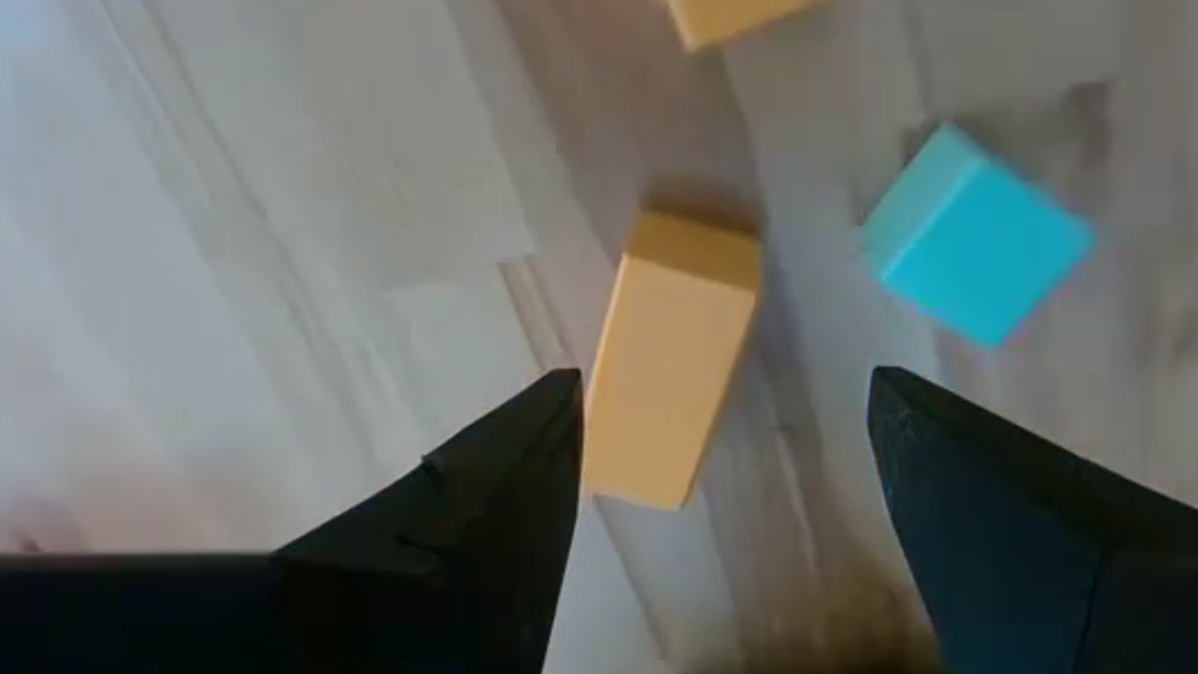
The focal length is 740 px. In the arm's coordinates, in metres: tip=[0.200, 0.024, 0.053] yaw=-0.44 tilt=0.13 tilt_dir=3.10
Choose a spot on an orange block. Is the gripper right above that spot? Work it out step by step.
Orange block: at (688, 283)
Where the gripper would land: (745, 298)
Gap right in the picture ~ -0.011 m
Gap up in the picture ~ 0.002 m
Picture right, in the arm's axes = (cos(yaw), sin(yaw)) = (cos(-0.44), sin(-0.44)) = (0.905, -0.426)
Picture up, in the arm's axes = (-sin(yaw), cos(yaw)) = (0.426, 0.905)
Move = gap right * picture right + gap up * picture up = -0.011 * (0.905, -0.426) + 0.002 * (0.426, 0.905) = (-0.009, 0.006) m
New position = tip + move = (0.200, 0.024) + (-0.009, 0.006) = (0.191, 0.030) m
Distance to move = sqrt((-0.009)**2 + 0.006**2) = 0.011 m
Lined up (within 0.02 m)? 0.011 < 0.02, so yes
